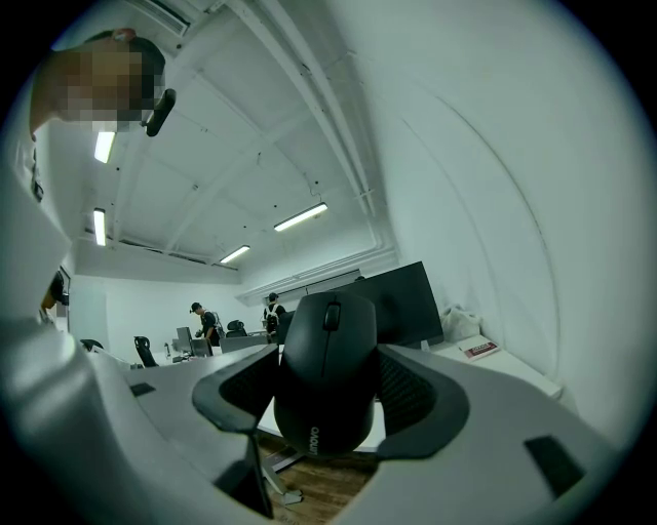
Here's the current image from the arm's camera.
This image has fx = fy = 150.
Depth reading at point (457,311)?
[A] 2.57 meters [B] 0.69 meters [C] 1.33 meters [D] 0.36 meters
B
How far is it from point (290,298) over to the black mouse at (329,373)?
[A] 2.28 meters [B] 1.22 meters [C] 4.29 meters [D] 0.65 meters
C
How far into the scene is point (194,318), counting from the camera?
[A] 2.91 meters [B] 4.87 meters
A
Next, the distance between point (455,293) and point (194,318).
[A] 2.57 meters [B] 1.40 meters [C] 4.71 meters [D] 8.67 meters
C
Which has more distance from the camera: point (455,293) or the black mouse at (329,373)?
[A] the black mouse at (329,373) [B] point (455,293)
B
